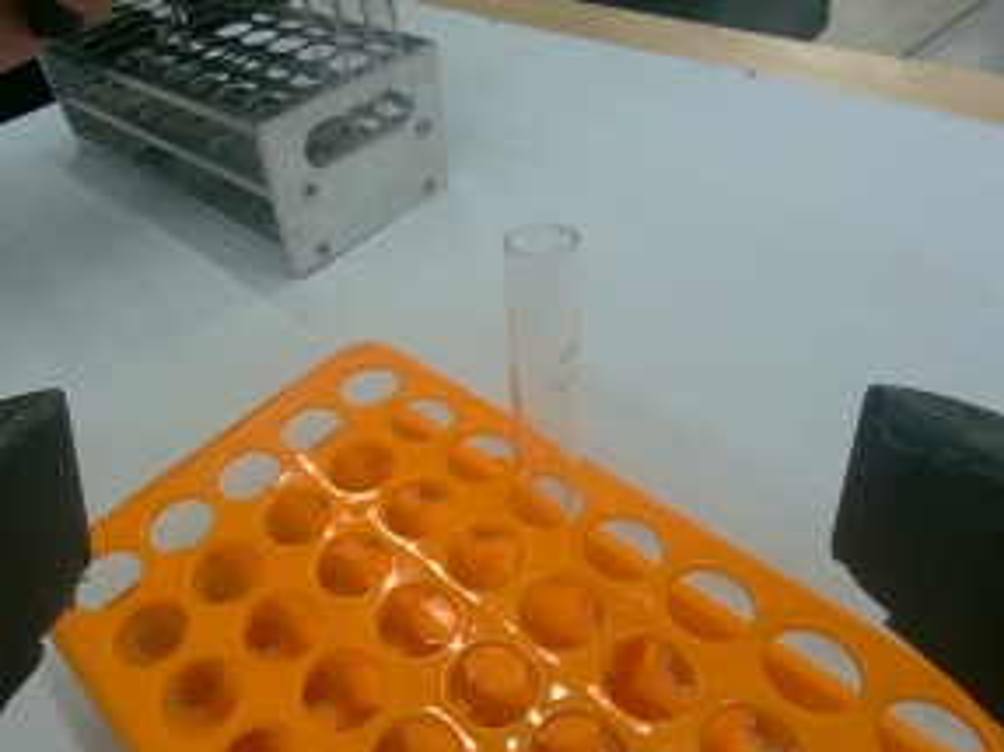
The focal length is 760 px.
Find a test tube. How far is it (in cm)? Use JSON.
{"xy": [543, 285], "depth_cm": 14.8}
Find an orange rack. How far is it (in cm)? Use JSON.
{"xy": [407, 652], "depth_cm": 16.9}
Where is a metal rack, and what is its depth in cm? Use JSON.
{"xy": [264, 103], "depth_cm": 32.5}
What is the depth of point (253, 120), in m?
0.310
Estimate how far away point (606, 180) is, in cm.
38.0
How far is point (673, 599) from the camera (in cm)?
16.5
